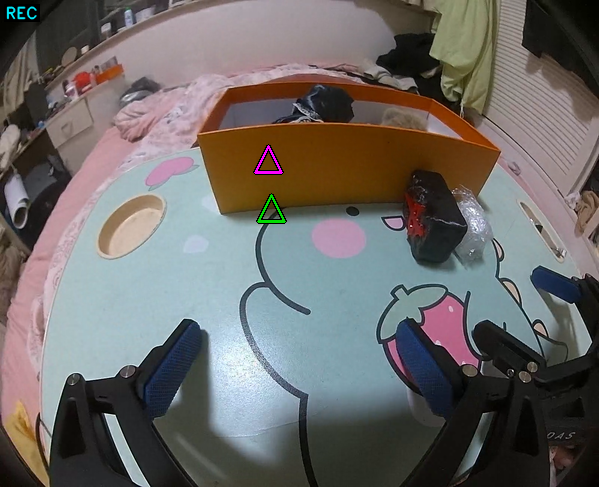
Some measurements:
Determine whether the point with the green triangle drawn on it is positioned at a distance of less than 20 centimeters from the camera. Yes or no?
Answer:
Yes.
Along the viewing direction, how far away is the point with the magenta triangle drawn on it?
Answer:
12.9 centimeters from the camera.
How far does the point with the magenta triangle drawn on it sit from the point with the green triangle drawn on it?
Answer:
The distance is about 4.2 centimeters.
